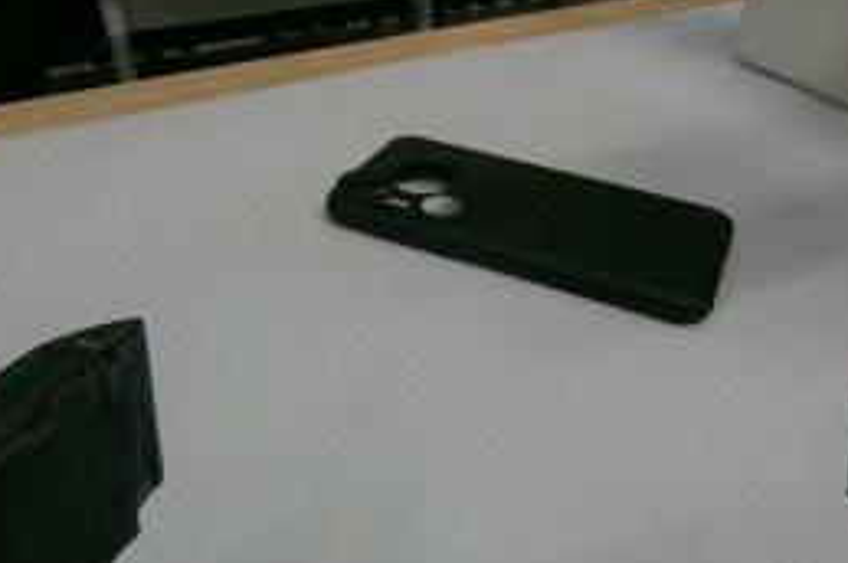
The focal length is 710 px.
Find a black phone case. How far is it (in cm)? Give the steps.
Pixel: (604, 240)
Opposite edges: (358, 168), (722, 274)
Size in pixels = √((722 − 358)² + (274 − 168)²) = 379 px
Physical size ≈ 16.0 cm
Depth = focal length × physical size / size in pixels = 710 × 16.0 / 379 = 30.0 cm
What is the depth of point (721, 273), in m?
0.279
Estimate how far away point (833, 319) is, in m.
0.269
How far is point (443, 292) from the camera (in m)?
0.272
